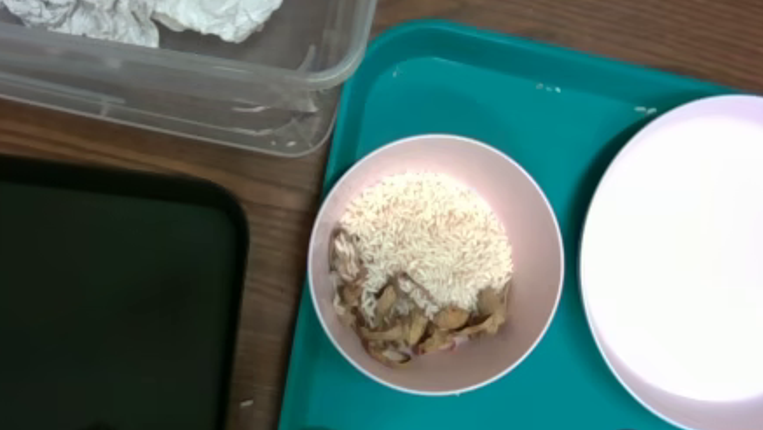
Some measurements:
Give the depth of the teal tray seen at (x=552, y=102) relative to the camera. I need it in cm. approx. 31.7 centimetres
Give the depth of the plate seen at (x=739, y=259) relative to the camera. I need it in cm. approx. 32.7 centimetres
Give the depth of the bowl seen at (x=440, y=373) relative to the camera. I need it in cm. approx. 27.6 centimetres
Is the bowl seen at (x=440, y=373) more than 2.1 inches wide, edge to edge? yes
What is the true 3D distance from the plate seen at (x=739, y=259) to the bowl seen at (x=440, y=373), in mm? approx. 196 millimetres
